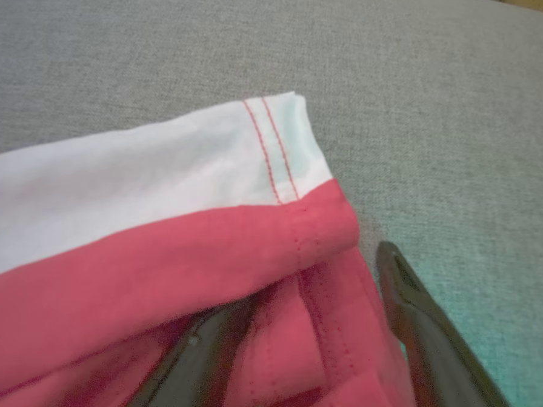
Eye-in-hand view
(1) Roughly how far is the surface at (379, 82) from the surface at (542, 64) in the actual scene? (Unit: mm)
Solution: 113 millimeters
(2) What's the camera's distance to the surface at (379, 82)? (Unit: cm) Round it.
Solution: 16 centimeters
